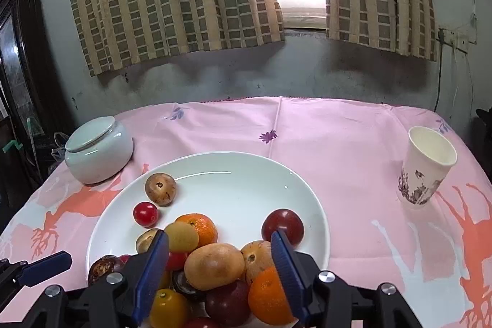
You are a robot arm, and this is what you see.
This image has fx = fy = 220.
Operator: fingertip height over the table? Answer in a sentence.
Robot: The tool tip's height over the table is 91 mm.
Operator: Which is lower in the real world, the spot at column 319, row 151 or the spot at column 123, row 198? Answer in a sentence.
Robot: Of the spot at column 319, row 151 and the spot at column 123, row 198, the spot at column 319, row 151 is lower.
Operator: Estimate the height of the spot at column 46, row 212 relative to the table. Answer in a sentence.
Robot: Relative to the table, the height of the spot at column 46, row 212 is 0 mm.
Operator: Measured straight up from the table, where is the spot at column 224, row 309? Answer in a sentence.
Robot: Measured up from the table, the spot at column 224, row 309 is at 41 mm.
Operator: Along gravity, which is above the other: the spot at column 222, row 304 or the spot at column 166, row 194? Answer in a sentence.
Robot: The one that's higher is the spot at column 222, row 304.
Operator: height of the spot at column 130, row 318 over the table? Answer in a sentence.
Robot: Relative to the table, the height of the spot at column 130, row 318 is 137 mm.
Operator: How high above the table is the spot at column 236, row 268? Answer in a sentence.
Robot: Measured up from the table, the spot at column 236, row 268 is at 58 mm.
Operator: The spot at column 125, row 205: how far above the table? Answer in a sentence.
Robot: Measured up from the table, the spot at column 125, row 205 is at 18 mm.
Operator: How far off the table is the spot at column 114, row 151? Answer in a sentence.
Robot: The spot at column 114, row 151 is 35 mm above the table.
